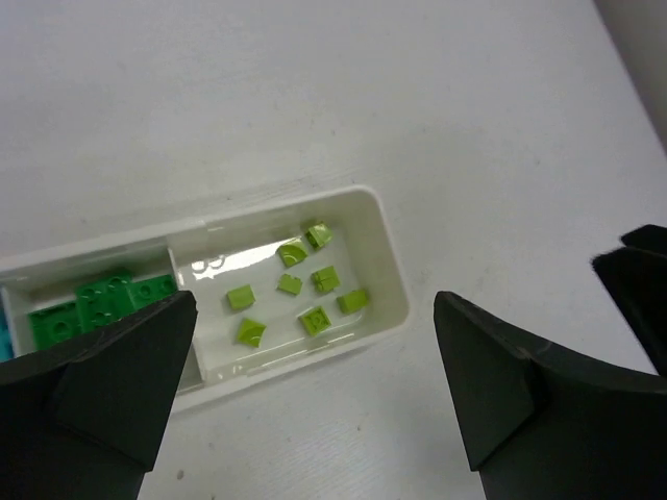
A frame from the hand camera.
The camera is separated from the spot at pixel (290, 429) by 282 millimetres.
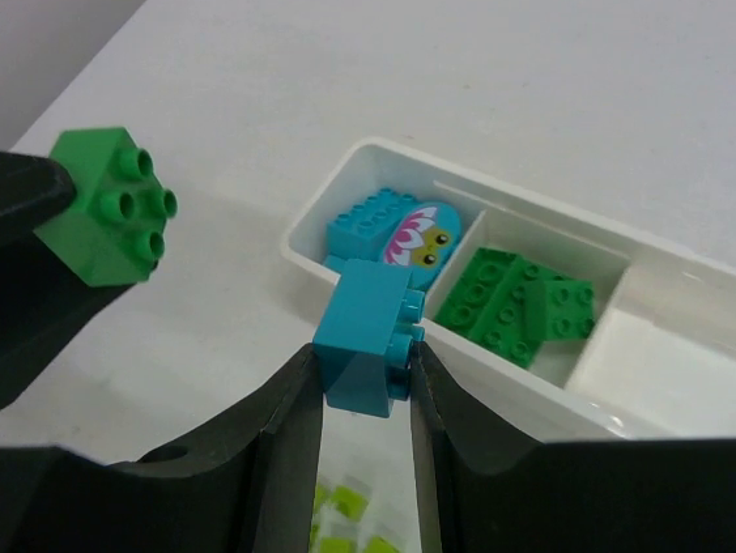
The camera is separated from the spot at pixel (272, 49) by 500 millimetres.
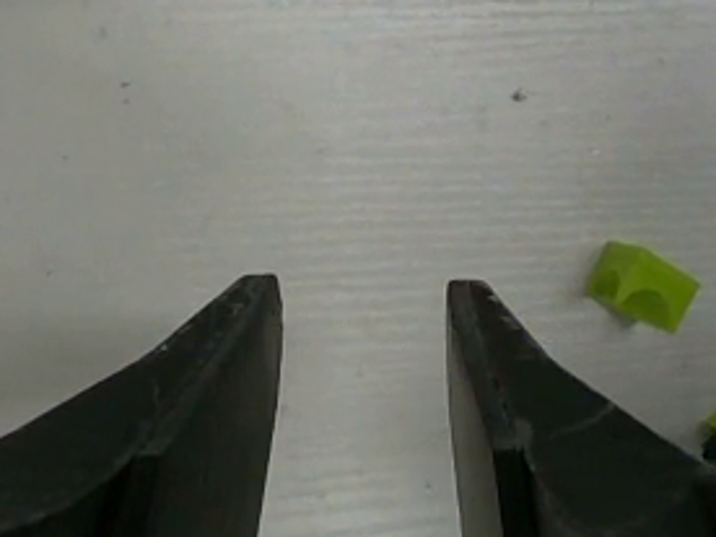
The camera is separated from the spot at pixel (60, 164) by 194 millimetres.
